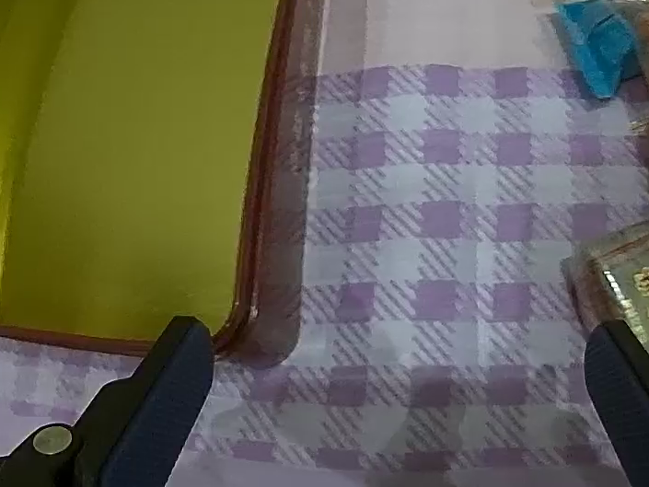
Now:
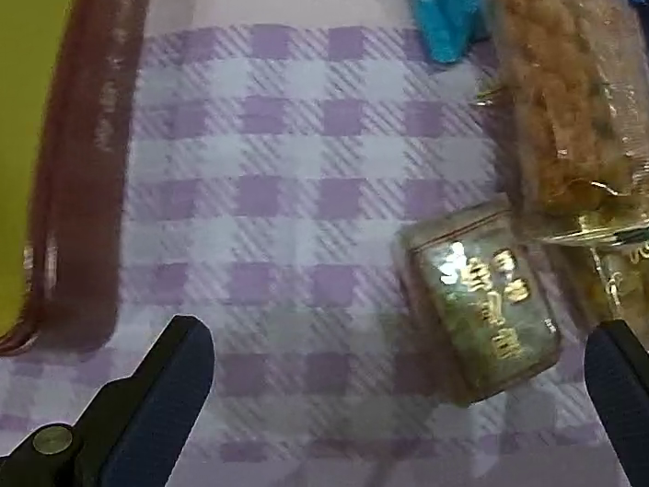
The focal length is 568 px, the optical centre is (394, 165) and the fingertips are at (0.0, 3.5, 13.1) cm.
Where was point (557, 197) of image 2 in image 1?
out of view
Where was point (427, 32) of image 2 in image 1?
[584, 71]
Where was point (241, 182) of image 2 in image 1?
[424, 207]
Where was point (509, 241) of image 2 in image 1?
out of view
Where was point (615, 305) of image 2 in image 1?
out of view
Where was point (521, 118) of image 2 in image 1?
out of view
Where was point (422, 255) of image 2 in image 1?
[599, 266]
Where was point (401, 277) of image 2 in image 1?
[574, 292]
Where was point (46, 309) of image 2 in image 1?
[249, 318]
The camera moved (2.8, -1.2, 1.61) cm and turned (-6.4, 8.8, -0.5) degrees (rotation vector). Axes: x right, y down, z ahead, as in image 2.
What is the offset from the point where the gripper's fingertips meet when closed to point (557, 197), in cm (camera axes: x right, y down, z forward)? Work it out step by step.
Match in image 1: out of view, so can't triangulate
Depth by eye ≈ 15.0 cm
Right of the camera ≈ 4.5 cm
Down from the camera ≈ 0.9 cm
From the fingertips = (right, down, depth) - fingertips = (4.5, 0.9, 15.0) - (0.0, 3.5, 13.1) = (4.5, -2.6, 1.9) cm
Between the fingers? no
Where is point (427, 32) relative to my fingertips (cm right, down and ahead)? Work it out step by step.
Match in image 1: (584, 71)
Lens distortion: too large to triangulate
Depth by eye ≈ 18.2 cm
Right of the camera = (x - centre x) × depth / focal length = (427 - 394) × 18.2 / 568 = 1.1 cm
Down from the camera = (y - centre y) × depth / focal length = (32 - 165) × 18.2 / 568 = -4.3 cm
From the fingertips = (right, down, depth) - fingertips = (1.1, -4.3, 18.2) - (0.0, 3.5, 13.1) = (1.1, -7.8, 5.1) cm
Between the fingers? no
